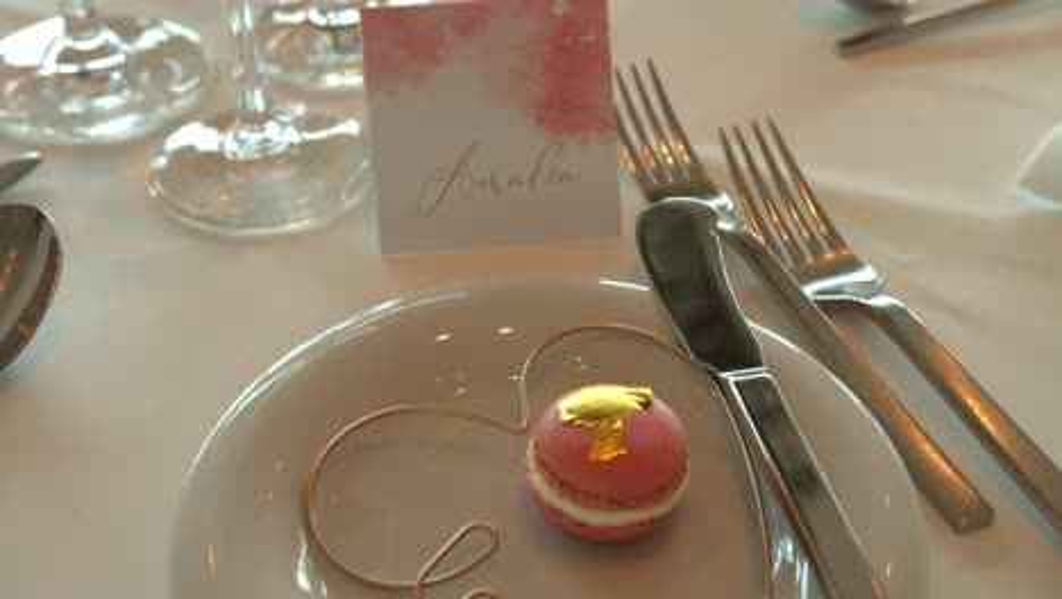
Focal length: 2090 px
Is it the fork tine @ 786,200 or the macaron filling @ 595,513 that's farther from the camera?
=> the fork tine
Is the wine glass base @ 262,173 out past 55 inches from the camera?
=> no
What's the camera depth reading for the pink macaron @ 607,461?
=> 20.8 inches
